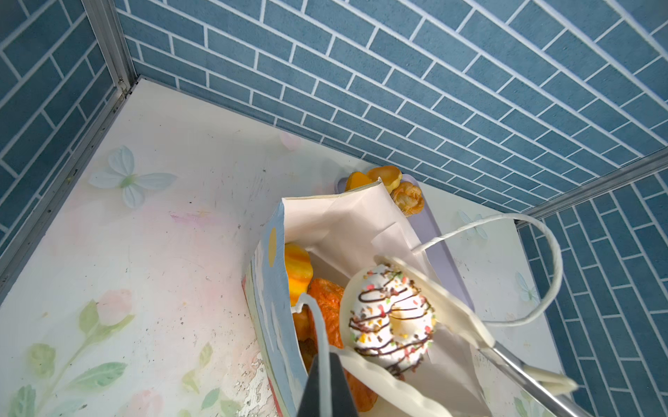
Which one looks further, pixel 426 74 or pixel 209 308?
pixel 426 74

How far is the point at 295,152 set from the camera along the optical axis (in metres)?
0.572

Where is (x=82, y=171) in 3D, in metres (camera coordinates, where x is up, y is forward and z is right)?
(0.056, 0.370, -0.406)

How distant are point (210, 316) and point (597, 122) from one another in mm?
877

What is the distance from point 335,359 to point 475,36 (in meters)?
0.539

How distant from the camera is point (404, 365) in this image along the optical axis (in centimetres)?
16.8

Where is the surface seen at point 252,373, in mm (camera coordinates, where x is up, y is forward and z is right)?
(-234, 338, -124)

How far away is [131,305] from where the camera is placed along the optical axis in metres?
0.314

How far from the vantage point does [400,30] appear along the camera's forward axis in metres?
0.435

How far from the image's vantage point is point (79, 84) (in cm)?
41.5

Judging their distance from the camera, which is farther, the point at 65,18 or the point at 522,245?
the point at 522,245

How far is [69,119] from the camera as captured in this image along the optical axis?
403 mm

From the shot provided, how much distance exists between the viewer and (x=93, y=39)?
0.428 meters

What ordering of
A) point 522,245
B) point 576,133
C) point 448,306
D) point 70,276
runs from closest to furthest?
point 448,306, point 70,276, point 576,133, point 522,245

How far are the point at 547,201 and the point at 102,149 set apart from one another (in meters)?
1.184

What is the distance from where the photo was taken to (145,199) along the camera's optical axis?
15.25 inches

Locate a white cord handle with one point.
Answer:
[317, 325]

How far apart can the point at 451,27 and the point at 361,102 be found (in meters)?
0.193
